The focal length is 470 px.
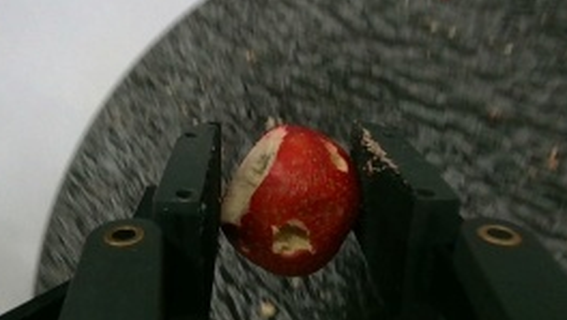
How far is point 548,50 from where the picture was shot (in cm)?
12.8

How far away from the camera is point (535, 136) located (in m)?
0.123

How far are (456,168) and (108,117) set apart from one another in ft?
0.448

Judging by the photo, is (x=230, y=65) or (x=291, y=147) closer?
(x=291, y=147)

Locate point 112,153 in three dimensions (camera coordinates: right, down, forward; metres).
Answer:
(-0.069, -0.003, 0.185)

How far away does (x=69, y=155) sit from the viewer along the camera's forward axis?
0.756ft

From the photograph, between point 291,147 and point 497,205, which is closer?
point 291,147

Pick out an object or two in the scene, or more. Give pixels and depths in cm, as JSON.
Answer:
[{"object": "plate", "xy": [497, 69], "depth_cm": 13.5}]

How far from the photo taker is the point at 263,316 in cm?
13.6

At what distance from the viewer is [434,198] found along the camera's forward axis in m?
0.074

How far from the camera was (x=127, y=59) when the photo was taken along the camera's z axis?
248mm

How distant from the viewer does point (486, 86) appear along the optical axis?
5.34 inches

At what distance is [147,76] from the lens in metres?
0.194

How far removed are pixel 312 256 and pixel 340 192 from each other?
1.4 cm

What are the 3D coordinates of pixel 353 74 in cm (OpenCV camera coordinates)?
(2.4, -2.9, 16.0)

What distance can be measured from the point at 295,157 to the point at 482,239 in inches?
1.56

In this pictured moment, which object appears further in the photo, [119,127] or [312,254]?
[119,127]

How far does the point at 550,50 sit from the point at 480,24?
0.073ft
